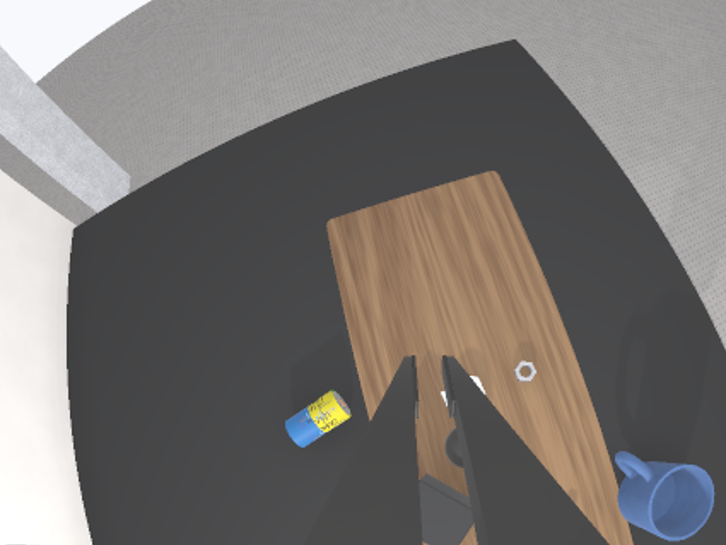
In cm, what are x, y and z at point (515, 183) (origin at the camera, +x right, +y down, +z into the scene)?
(18.3, -10.8, 46.6)

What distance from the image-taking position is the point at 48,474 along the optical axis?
1.337ft

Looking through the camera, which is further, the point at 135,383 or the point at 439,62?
the point at 439,62

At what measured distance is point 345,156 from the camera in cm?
54.1

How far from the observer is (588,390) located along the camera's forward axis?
1.177ft

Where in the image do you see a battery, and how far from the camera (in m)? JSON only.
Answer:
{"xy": [318, 419], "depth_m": 0.385}

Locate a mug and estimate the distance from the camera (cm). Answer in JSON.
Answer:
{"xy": [672, 501], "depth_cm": 28.5}

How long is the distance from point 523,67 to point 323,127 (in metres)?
0.317

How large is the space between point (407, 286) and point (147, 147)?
2310 millimetres

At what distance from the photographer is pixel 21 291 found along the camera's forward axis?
1.585 ft

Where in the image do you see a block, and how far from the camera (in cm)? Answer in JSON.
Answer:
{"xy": [443, 515], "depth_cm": 30.1}

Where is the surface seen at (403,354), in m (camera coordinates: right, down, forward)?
(0.042, 0.085, 0.421)

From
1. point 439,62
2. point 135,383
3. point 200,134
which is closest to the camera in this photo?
point 135,383

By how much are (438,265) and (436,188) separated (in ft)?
0.335

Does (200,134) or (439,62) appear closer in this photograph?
(439,62)

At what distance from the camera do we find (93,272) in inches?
23.13

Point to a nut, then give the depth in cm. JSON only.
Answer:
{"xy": [532, 371], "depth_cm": 37.2}

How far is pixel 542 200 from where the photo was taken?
0.449 meters

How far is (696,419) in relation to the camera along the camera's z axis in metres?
0.311

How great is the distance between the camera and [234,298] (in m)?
0.498

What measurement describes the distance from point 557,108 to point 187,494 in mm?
695
